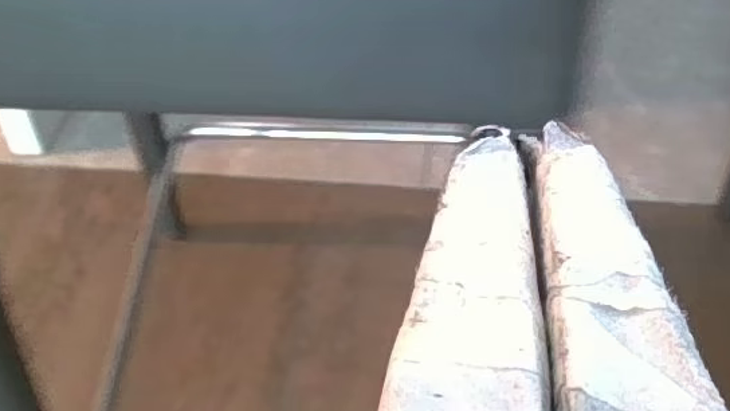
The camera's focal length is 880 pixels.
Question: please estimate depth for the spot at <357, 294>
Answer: 99.2 centimetres.

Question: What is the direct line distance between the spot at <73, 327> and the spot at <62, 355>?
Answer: 3.7 centimetres.

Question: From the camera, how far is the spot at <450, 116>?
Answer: 37.9 centimetres.

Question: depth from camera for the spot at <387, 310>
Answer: 97.8 centimetres.

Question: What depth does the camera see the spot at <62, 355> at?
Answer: 94.9 centimetres.

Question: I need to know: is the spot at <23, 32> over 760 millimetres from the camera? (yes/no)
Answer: No.

